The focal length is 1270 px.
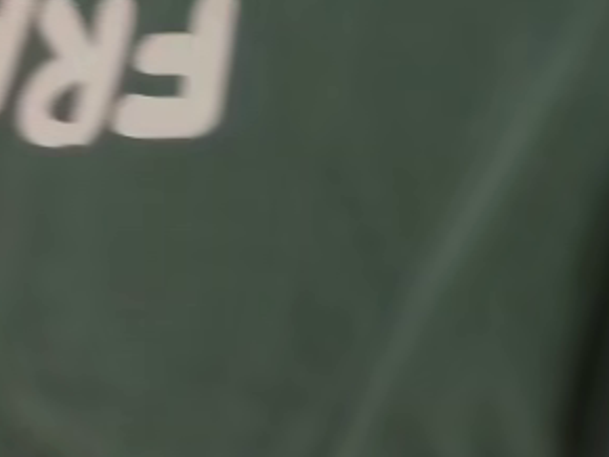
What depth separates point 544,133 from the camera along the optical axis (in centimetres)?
32.0

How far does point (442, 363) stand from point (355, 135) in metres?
0.071

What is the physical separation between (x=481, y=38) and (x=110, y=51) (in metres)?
0.124

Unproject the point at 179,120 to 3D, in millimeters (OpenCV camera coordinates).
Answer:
(-37, -32, 379)

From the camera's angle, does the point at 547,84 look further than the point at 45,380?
No

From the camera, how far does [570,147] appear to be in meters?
0.315

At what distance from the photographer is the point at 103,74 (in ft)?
1.303

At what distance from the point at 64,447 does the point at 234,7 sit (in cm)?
13.5

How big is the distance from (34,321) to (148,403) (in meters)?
0.048

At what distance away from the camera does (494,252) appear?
1.045ft

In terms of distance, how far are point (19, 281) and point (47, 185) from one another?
0.099ft

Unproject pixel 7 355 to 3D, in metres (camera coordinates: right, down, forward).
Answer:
(-0.086, 0.037, 0.386)

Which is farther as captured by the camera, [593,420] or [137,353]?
[137,353]

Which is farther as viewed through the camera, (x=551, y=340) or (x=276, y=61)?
(x=276, y=61)

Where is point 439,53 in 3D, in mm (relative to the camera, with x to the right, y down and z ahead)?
(37, -48, 344)

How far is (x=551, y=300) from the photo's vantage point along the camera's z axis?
30.7 centimetres

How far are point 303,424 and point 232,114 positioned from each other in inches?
3.68

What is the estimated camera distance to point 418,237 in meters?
0.333

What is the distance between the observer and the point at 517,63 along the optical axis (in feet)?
1.088

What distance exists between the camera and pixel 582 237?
0.307 m

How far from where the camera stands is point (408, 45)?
1.146 feet
